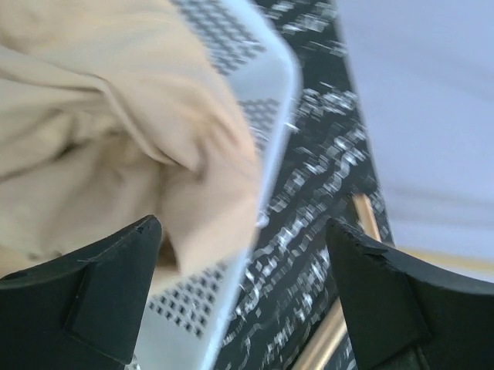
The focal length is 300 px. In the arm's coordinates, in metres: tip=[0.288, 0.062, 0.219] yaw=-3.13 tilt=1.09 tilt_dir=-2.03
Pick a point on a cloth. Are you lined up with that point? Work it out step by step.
Cloth: pixel (148, 121)
Spot straight below the gripper: (177, 219)
Gap right in the image ≈ -0.024 m
Gap up in the image ≈ 0.060 m
Image right, in the arm's axes = (cos(yaw), sin(yaw)) = (cos(-3.13), sin(-3.13)) = (-1.000, -0.012)
Image up, in the arm's axes = (-sin(yaw), cos(yaw)) = (0.012, -1.000)
Move = gap right * image right + gap up * image up = -0.024 * (-1.000, -0.012) + 0.060 * (0.012, -1.000) = (0.025, -0.060) m
New position = tip + move = (0.288, 0.062) + (0.025, -0.060) = (0.313, 0.002) m
Length of the move = sqrt(0.025^2 + (-0.060)^2) = 0.065 m
Lined up (within 0.02 m)? 0.065 >= 0.02, so no
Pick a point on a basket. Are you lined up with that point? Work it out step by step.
Basket: pixel (186, 321)
Spot straight below the gripper: (177, 219)
Gap right in the image ≈ 0.045 m
Gap up in the image ≈ -0.100 m
Image right, in the arm's axes = (cos(yaw), sin(yaw)) = (cos(-3.13), sin(-3.13)) = (-1.000, -0.012)
Image up, in the arm's axes = (-sin(yaw), cos(yaw)) = (0.012, -1.000)
Move = gap right * image right + gap up * image up = 0.045 * (-1.000, -0.012) + (-0.100) * (0.012, -1.000) = (-0.046, 0.099) m
New position = tip + move = (0.288, 0.062) + (-0.046, 0.099) = (0.242, 0.161) m
Length of the move = sqrt((-0.046)^2 + 0.099^2) = 0.109 m
Lined up (within 0.02 m)? 0.109 >= 0.02, so no
